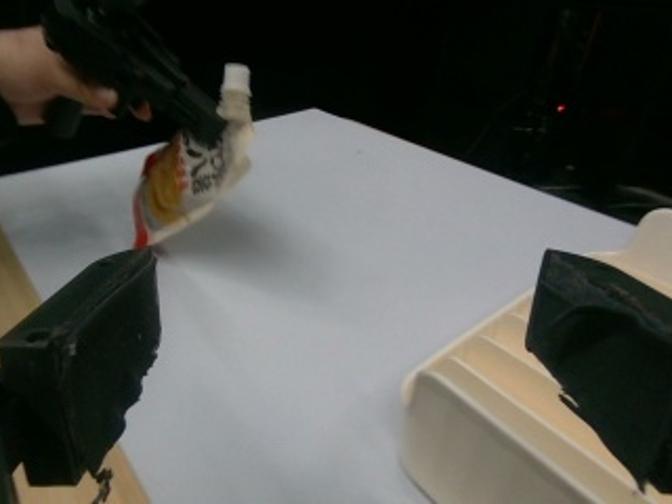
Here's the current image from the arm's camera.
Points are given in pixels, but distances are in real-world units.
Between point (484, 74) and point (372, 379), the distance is 1.513 metres.
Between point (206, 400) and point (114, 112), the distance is 0.209 metres.
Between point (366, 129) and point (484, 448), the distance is 0.583 metres.
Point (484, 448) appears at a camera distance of 0.176 metres.
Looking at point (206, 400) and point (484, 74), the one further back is point (484, 74).
